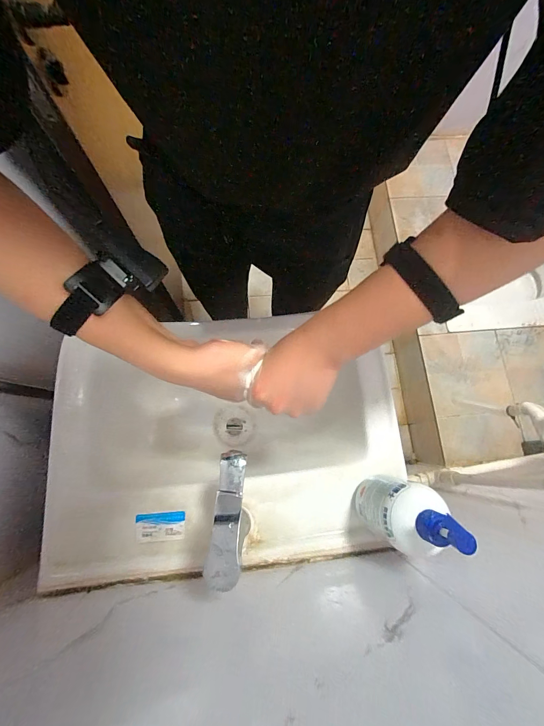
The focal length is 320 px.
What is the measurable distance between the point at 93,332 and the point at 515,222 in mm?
366

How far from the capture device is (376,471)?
457mm

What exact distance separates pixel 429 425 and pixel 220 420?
2.712 feet

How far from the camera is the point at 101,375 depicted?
486 millimetres

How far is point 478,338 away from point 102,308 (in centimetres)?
126.9

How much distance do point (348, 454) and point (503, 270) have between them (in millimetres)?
316

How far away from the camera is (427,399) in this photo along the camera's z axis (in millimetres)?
1116

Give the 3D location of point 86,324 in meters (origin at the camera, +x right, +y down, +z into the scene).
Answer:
(-0.156, -0.032, 0.266)

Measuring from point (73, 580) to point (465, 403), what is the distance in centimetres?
116.6

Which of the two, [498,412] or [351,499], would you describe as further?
[498,412]

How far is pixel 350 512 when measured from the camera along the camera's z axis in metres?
0.442

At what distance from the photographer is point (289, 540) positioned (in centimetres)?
42.7

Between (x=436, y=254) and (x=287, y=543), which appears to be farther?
(x=287, y=543)

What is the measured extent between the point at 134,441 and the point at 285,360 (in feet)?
1.042

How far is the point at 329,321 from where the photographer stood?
0.313 meters

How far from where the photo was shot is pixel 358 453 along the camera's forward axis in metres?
0.466

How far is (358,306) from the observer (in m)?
0.299

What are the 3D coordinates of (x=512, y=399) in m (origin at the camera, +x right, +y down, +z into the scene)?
(0.825, 0.126, 1.090)

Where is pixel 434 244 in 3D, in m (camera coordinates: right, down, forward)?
(0.131, -0.096, 0.256)

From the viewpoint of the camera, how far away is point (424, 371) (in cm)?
113.3

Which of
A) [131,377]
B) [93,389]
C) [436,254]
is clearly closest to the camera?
[436,254]

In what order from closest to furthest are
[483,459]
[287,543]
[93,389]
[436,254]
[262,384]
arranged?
[436,254], [262,384], [287,543], [93,389], [483,459]

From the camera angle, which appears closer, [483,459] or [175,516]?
[175,516]
